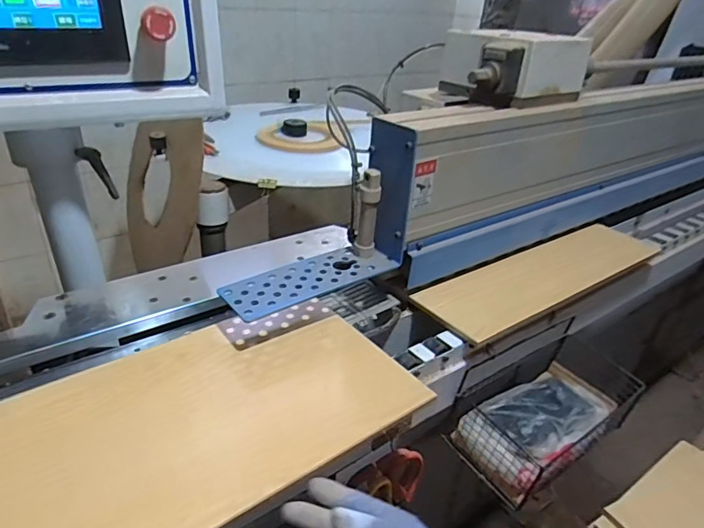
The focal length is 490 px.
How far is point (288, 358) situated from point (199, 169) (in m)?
0.644

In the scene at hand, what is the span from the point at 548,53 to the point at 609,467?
1516 millimetres

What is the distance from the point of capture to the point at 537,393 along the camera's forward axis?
767 mm

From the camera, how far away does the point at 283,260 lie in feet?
2.415

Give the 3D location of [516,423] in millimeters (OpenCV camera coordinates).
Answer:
(226, 221, 686)

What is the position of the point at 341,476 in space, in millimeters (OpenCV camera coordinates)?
(-12, 249, 573)

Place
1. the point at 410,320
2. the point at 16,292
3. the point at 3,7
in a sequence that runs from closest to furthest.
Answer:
the point at 3,7, the point at 410,320, the point at 16,292

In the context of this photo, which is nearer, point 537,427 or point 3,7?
point 3,7

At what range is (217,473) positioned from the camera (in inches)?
18.45

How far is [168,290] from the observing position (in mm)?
636

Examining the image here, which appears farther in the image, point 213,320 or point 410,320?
point 410,320

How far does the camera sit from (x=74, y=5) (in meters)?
0.534

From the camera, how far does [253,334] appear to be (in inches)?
23.32

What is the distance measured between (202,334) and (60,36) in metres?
0.368

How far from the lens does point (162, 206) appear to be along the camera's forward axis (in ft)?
4.099

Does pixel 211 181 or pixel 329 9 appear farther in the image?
pixel 329 9

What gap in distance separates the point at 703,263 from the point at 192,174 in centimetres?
149.8

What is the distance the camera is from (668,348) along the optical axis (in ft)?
5.893

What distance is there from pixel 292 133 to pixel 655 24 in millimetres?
1350

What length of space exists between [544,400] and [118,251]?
198.6cm

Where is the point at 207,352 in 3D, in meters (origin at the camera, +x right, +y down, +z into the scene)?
(-0.167, 0.102, 0.559)

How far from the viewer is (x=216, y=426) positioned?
51.0 centimetres

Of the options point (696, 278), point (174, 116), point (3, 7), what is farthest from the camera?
point (696, 278)
